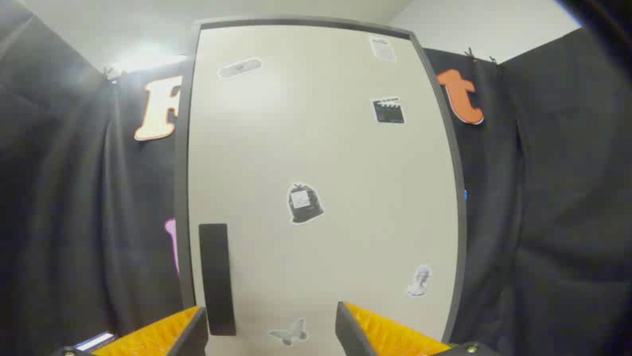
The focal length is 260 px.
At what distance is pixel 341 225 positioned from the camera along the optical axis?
0.921 feet

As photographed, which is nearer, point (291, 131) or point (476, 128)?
point (291, 131)

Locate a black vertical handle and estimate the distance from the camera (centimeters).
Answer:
(216, 279), 23.5 centimeters

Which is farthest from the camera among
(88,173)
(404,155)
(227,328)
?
(88,173)

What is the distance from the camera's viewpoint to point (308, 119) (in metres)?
0.299

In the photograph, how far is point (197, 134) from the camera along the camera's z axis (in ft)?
0.879

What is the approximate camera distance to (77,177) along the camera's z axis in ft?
2.103

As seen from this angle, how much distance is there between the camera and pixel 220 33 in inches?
12.05

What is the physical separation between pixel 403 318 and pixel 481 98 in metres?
1.039

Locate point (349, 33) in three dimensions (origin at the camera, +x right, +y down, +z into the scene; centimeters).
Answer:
(6.4, -26.4, 35.4)

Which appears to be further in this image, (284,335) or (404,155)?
(404,155)

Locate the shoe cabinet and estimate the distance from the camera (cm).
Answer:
(315, 228), 27.4 cm

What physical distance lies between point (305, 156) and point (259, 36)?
0.719ft

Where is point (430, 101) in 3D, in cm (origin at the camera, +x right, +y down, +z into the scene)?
(17.1, -13.1, 34.6)

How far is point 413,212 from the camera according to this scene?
0.305 m

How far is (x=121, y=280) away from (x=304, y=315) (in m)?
0.791

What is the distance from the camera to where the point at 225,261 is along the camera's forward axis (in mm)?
242

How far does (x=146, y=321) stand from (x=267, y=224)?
81.2 centimetres

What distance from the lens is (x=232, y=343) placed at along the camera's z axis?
0.226 metres
